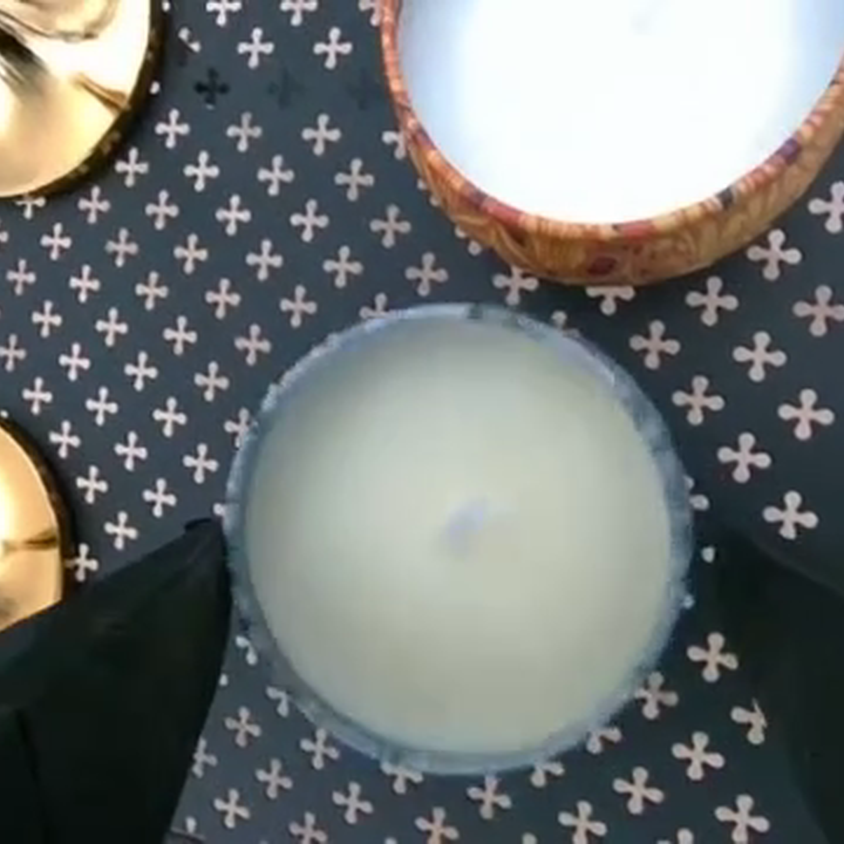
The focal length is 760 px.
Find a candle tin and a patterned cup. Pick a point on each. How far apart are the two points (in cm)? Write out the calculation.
Candle tin: at (420, 760), depth ~ 9.1 cm
Patterned cup: at (613, 188), depth ~ 9.1 cm
Offset in the image plane ~ 7.2 cm
Depth offset = 9.1 - 9.1 = 0.0 cm
Total distance = sqrt(offset in the image plane**2 + depth offset**2) = sqrt(7.2**2 + 0.0**2) = 7.2 cm
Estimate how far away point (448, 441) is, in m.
0.094
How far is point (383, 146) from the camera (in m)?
0.137
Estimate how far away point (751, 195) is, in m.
0.089
